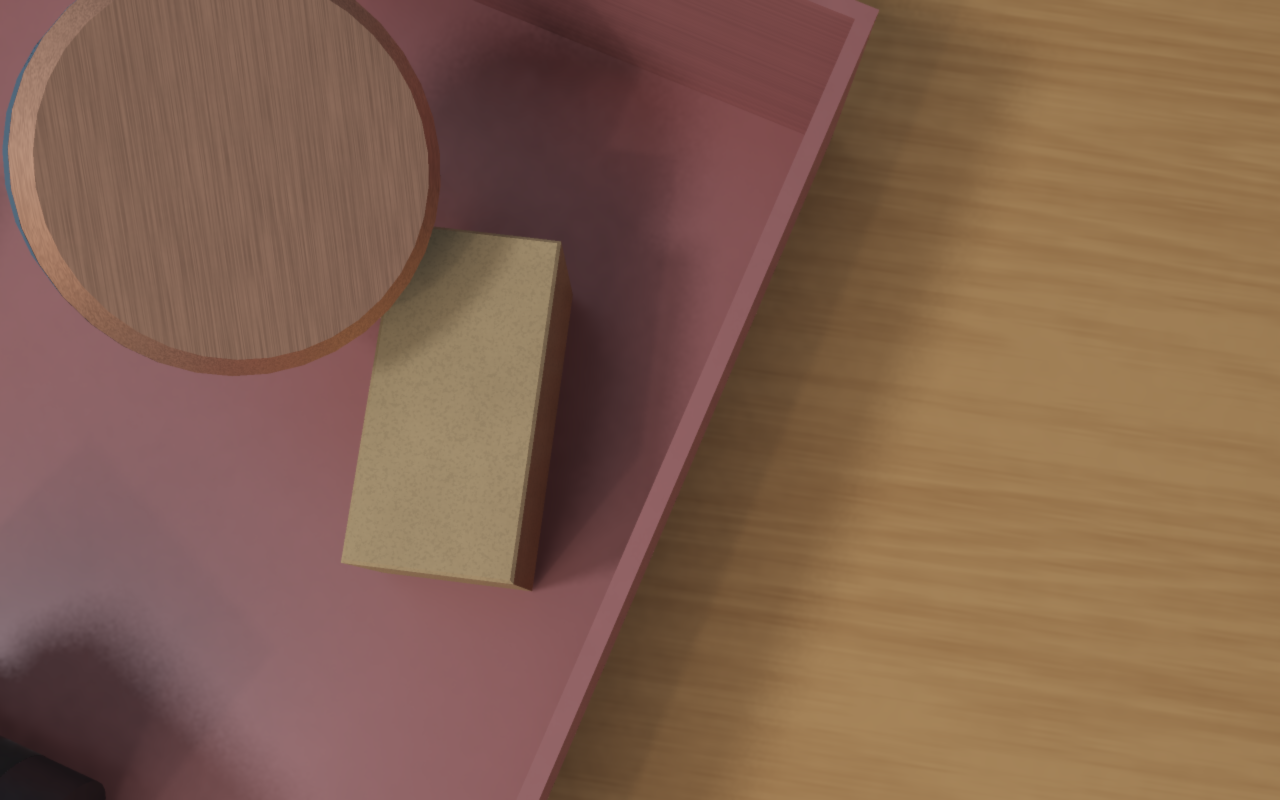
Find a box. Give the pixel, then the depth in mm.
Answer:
(463, 413), 300 mm

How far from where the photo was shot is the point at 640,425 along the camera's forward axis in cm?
35.0

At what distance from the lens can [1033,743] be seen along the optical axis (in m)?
0.338

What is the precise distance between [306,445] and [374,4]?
0.128 m

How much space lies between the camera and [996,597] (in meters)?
0.345

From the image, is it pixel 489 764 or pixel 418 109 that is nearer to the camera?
pixel 418 109

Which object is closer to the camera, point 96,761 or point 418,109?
point 418,109

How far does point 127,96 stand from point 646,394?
0.154m

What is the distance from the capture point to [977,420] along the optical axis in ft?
1.158

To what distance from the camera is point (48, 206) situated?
0.246 metres

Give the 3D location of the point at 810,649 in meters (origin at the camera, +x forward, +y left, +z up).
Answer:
(0.342, -0.045, -0.065)

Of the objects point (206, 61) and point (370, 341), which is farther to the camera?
point (370, 341)

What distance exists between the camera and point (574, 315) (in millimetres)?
356

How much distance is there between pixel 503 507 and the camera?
0.970 feet

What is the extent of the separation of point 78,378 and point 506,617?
133mm

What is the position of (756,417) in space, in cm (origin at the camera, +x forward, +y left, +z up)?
(35.3, -3.2, -0.5)

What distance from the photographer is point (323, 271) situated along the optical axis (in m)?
0.272

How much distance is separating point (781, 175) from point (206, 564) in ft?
0.615
